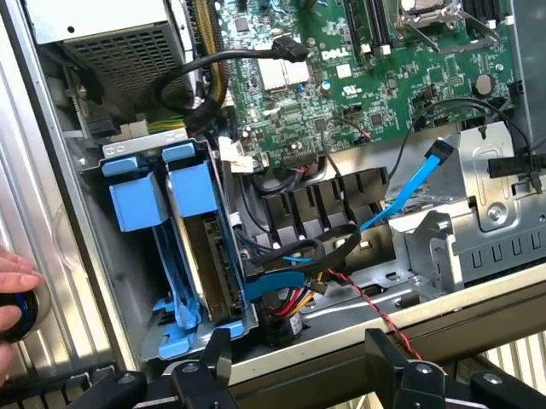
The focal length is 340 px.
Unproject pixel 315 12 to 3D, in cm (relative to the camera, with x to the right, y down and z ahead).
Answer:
(4.1, -18.9, 32.1)

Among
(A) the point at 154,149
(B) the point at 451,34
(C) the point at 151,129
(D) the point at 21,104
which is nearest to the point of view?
(A) the point at 154,149

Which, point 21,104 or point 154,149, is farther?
point 21,104

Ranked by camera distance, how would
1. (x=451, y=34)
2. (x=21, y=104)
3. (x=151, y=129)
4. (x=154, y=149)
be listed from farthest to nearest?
(x=451, y=34) > (x=21, y=104) > (x=151, y=129) > (x=154, y=149)

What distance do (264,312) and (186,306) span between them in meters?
0.056

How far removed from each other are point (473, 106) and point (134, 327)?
377mm

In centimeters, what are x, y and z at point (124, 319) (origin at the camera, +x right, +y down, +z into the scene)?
(-7.9, 6.0, 17.8)

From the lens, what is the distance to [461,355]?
0.662 feet

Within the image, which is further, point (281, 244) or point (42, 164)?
point (42, 164)

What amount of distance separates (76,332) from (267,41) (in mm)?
344

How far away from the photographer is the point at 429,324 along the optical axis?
19.6 centimetres

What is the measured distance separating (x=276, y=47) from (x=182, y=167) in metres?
0.126

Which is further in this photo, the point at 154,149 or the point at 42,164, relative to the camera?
the point at 42,164

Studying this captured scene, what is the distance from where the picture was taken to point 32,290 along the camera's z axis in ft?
1.009

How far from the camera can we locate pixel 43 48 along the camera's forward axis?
162mm

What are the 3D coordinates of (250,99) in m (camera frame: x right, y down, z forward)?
(-0.021, -0.104, 0.319)

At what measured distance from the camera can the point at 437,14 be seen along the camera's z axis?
33.3 centimetres

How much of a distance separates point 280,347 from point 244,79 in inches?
9.32

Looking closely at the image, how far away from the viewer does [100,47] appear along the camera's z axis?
0.173m

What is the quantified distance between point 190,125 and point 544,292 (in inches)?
10.27

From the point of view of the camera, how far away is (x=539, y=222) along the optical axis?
0.282m

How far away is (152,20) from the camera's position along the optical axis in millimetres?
164

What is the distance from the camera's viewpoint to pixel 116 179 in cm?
18.0
